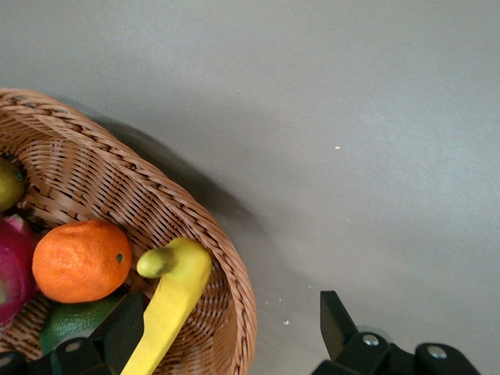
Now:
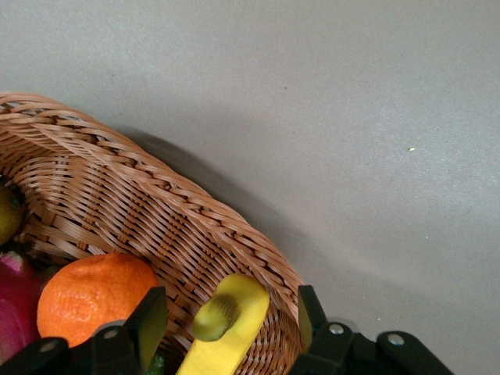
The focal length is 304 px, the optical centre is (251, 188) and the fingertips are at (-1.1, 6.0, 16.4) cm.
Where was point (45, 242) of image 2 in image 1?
[43, 210]
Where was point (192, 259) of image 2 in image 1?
[159, 229]
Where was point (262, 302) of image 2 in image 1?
[201, 259]
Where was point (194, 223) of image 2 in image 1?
[161, 199]
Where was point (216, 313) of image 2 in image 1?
[155, 257]
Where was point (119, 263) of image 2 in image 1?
[97, 226]
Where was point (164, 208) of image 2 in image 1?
[138, 186]
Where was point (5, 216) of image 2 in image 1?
[11, 185]
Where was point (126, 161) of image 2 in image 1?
[103, 146]
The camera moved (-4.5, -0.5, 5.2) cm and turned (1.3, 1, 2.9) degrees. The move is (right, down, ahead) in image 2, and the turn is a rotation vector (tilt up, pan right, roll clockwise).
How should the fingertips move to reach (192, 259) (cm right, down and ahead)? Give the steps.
Same point in image 1: (159, 229)
Lens distortion: small
With the camera's turn undone = (159, 229) rotated by (-1.3, -1, -2.9) degrees = (155, 241)
Parallax in x = 155 − 192 = -37 px
Pixels from centre = 155 − 251 = -96 px
Depth = (focal length × move right − pixels from centre × move ahead) ÷ parallax = (304 × (-4.5) − (-96) × 5.2) ÷ (-37) = (-1368 − (-499.2)) ÷ (-37) = -868.8 ÷ (-37) = 23.5 cm
Right of the camera = (x − centre x) × depth ÷ focal length = (192 − 251) × 23.5 ÷ 304 = -4.6 cm
Down from the camera = (y − centre y) × depth ÷ focal length = (259 − 188) × 23.5 ÷ 304 = 5.5 cm
Offset = (right, down, depth) − fingertips = (-4.6, 5.5, 23.5) − (-1.1, 6.0, 16.4) = (-3.5, -0.5, 7.1) cm
Between the fingers? no
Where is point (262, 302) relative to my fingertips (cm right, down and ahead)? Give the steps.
Same point in image 1: (201, 259)
Lens distortion: small
With the camera's turn undone = (201, 259) rotated by (-1.3, -1, -2.9) degrees = (199, 269)
Parallax in x = 199 − 262 = -63 px
Pixels from centre = 199 − 251 = -52 px
Depth = (focal length × move right − pixels from centre × move ahead) ÷ parallax = (304 × (-4.5) − (-52) × 5.2) ÷ (-63) = (-1368 − (-270.4)) ÷ (-63) = -1097.6 ÷ (-63) = 17.4 cm
Right of the camera = (x − centre x) × depth ÷ focal length = (262 − 251) × 17.4 ÷ 304 = 0.6 cm
Down from the camera = (y − centre y) × depth ÷ focal length = (302 − 188) × 17.4 ÷ 304 = 6.5 cm
Offset = (right, down, depth) − fingertips = (0.6, 6.5, 17.4) − (-1.1, 6.0, 16.4) = (1.7, 0.5, 1.0) cm
Between the fingers? maybe
